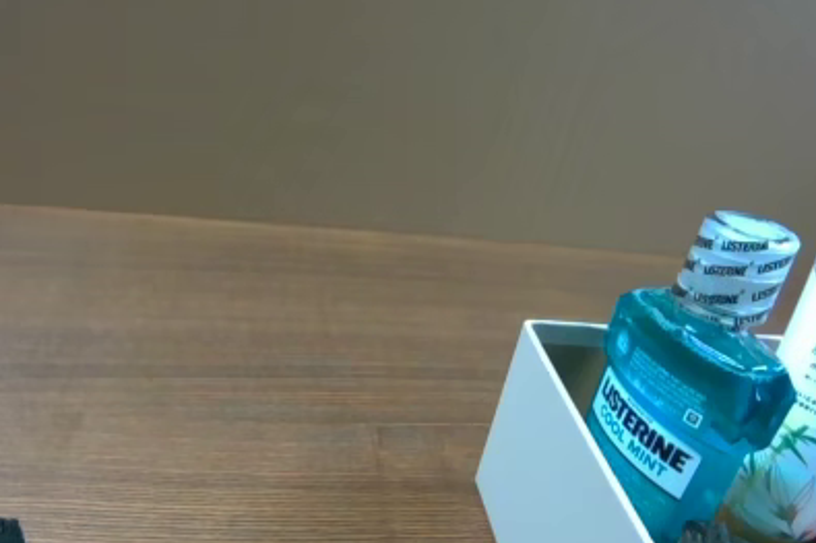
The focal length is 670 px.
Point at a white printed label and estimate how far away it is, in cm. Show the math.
Pixel: (666, 459)
Opposite edges: (596, 392), (688, 482)
Size in the image = sqrt((688 - 596)^2 + (482 - 392)^2) = 129 px
Actual size: about 5.2 cm
Distance = focal length * actual size / size in the image = 670 * 5.2 / 129 = 27.0 cm
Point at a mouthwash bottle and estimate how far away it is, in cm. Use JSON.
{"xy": [693, 403], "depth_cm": 24.2}
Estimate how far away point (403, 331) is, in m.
0.484
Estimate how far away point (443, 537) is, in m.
0.324
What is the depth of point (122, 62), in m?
0.534
